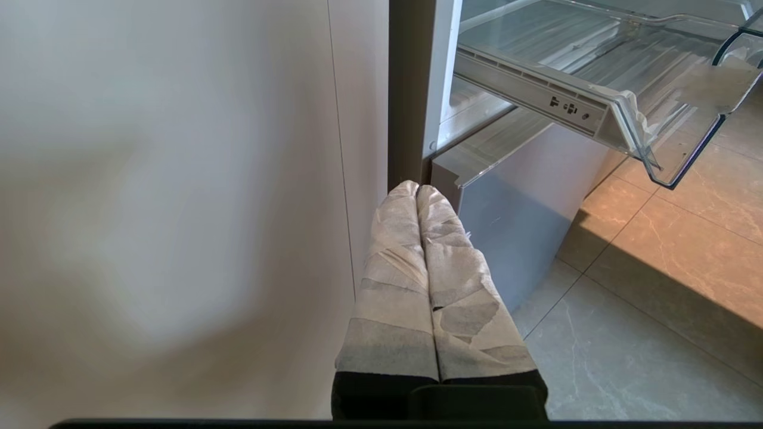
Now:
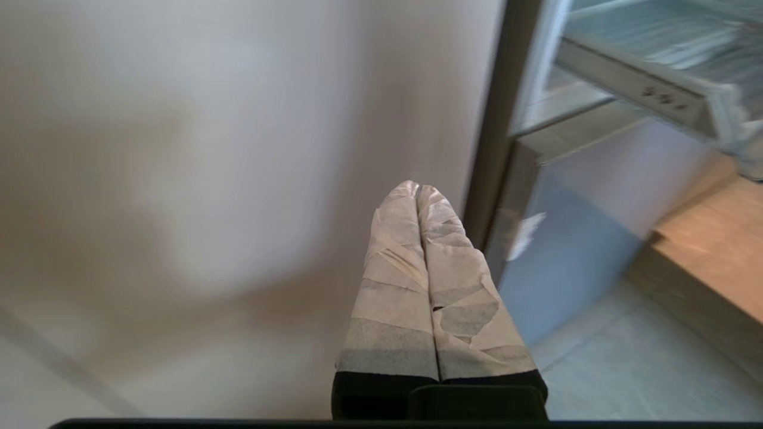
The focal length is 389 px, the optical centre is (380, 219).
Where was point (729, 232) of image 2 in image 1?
[640, 200]
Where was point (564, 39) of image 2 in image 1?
[461, 50]
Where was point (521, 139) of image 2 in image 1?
[436, 160]
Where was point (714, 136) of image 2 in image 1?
[621, 142]
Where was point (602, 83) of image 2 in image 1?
[507, 94]
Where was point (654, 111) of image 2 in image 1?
[562, 120]
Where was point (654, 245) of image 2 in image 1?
[581, 223]
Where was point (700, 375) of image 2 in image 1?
[636, 341]
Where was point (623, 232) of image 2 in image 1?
[551, 223]
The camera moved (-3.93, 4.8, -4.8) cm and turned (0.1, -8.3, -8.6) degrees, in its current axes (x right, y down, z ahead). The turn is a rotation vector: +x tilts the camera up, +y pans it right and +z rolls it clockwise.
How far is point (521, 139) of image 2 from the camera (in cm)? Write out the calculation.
Match in image 1: (436, 160)
Lens distortion: small
Without the rotation = (436, 160) rotated by (-0.1, 8.3, 8.6) degrees = (503, 172)
Shift in y = 172 - 139 = 33 px
Pixels from centre = 172 - 219 = -47 px
Depth = (focal length * move down - pixels from centre * move ahead) / shift = (389 * 4.8 - (-47) * (-4.8)) / 33 = (1867.2 - 225.6) / 33 = 1641.6 / 33 = 49.7 cm
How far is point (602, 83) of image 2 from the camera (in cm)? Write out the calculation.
Match in image 1: (507, 94)
Lens distortion: small
Without the rotation = (507, 94) rotated by (-0.1, 8.3, 8.6) degrees = (592, 113)
Shift in y = 113 - 83 = 30 px
Pixels from centre = 113 - 219 = -106 px
Depth = (focal length * move down - pixels from centre * move ahead) / shift = (389 * 4.8 - (-106) * (-4.8)) / 30 = (1867.2 - 508.8) / 30 = 1358.4 / 30 = 45.3 cm
